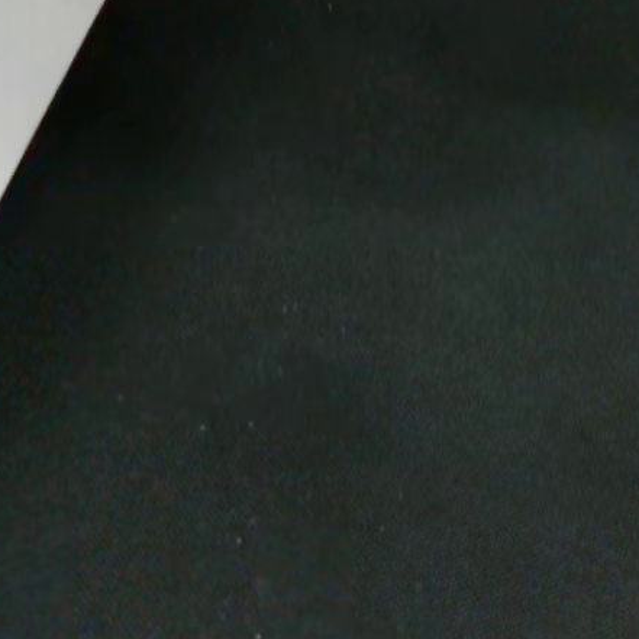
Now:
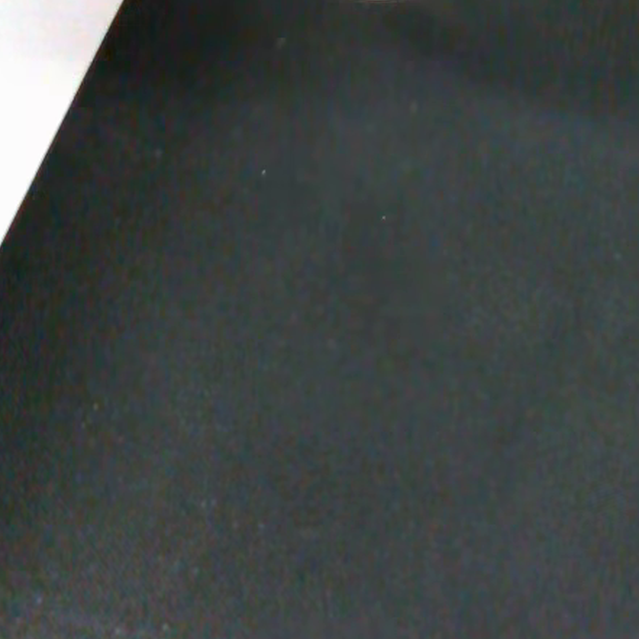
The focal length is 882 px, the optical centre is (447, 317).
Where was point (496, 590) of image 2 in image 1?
[586, 398]
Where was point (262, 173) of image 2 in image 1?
[331, 4]
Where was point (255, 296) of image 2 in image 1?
[328, 117]
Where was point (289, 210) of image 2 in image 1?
[358, 39]
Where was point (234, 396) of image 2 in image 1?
[310, 210]
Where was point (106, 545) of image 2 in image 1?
[188, 346]
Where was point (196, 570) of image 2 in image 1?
[279, 371]
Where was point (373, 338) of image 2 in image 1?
[448, 158]
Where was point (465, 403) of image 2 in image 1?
[546, 221]
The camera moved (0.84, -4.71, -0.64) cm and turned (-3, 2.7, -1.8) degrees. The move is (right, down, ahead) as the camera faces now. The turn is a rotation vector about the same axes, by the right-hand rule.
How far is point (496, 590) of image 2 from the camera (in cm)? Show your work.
Match in image 1: (586, 398)
Lens distortion: small
Without the rotation = (586, 398) rotated by (3, -2.7, 1.8) degrees = (541, 355)
Parallax in y = 355 − 590 = -235 px
Pixels from centre = 355 − 317 = 38 px
Depth = (focal length × move down − pixels from centre × move ahead) / parallax = (882 × (-4.71) − 38 × (-0.64)) / (-235) = (-4154.22 − (-24.32)) / (-235) = -4129.9 / (-235) = 17.6 cm
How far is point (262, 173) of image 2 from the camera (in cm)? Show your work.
Match in image 1: (331, 4)
Lens distortion: small
Without the rotation = (331, 4) rotated by (3, -2.7, 1.8) degrees = (297, -56)
Parallax in y = -56 − 173 = -229 px
Pixels from centre = -56 − 317 = -373 px
Depth = (focal length × move down − pixels from centre × move ahead) / parallax = (882 × (-4.71) − (-373) × (-0.64)) / (-229) = (-4154.22 − 238.72) / (-229) = -4392.94 / (-229) = 19.2 cm
